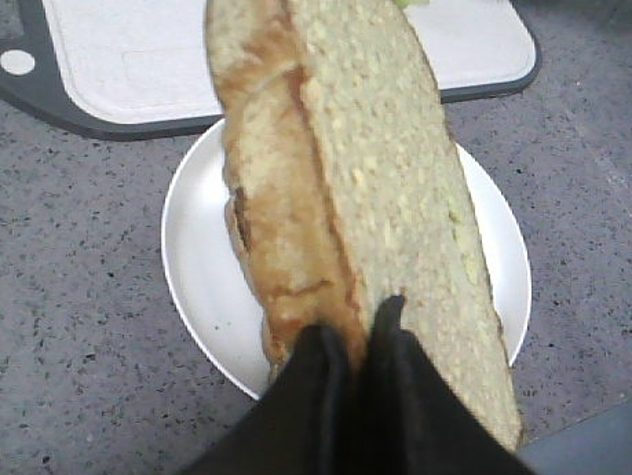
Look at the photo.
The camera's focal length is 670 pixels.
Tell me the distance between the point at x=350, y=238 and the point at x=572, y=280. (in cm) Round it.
~29 centimetres
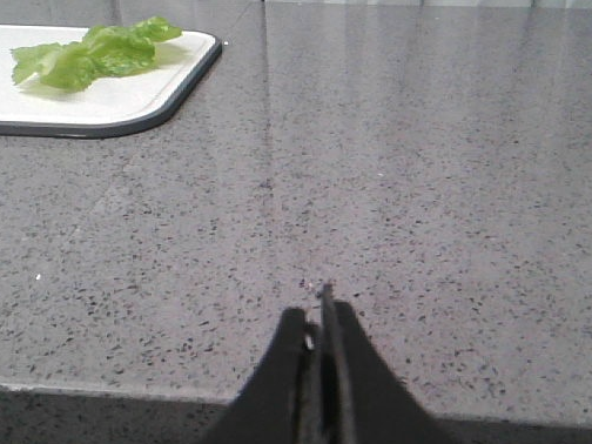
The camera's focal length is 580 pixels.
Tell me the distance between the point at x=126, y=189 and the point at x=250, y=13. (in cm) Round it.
~42 centimetres
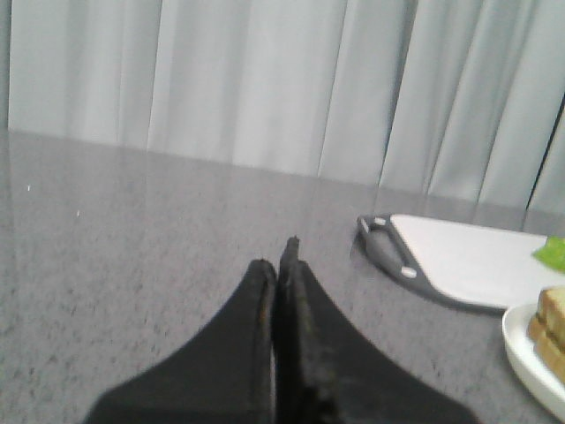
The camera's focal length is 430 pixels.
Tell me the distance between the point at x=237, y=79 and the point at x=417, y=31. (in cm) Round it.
~31 centimetres
